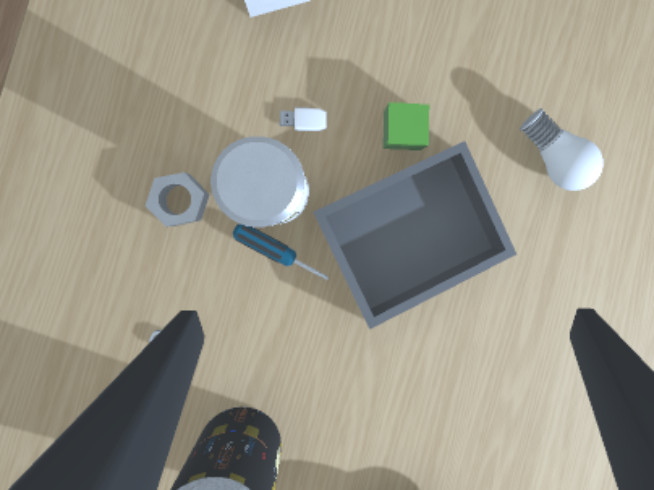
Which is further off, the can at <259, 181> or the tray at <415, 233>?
tray
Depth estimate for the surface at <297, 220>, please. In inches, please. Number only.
17.0
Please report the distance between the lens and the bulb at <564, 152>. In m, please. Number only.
0.393
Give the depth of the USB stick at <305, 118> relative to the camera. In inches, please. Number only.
16.5
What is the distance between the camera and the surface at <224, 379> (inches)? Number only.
17.3
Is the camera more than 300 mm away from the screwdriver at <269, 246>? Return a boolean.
true
